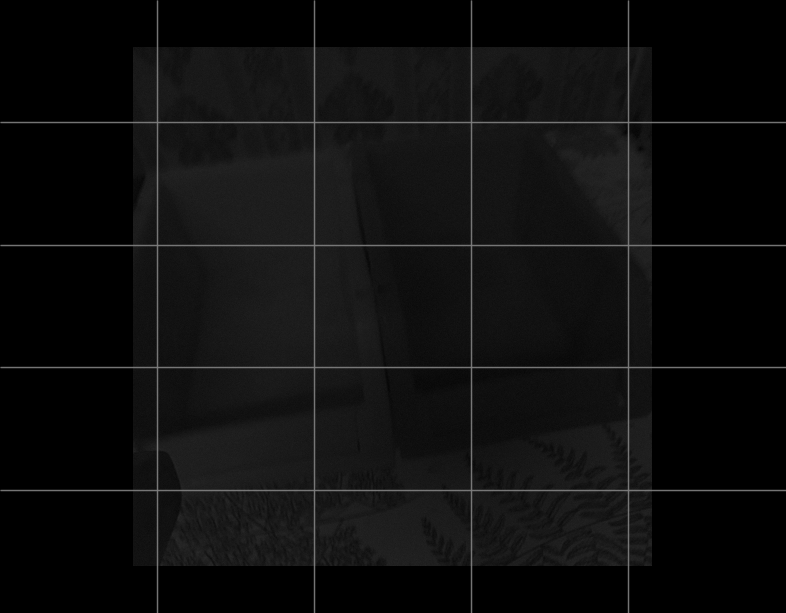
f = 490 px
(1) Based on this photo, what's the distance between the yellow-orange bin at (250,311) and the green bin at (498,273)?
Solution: 0.164 m.
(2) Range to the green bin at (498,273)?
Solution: 0.327 m.
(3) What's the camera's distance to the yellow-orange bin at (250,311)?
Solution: 0.313 m.
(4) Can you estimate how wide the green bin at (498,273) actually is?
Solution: 0.119 m.
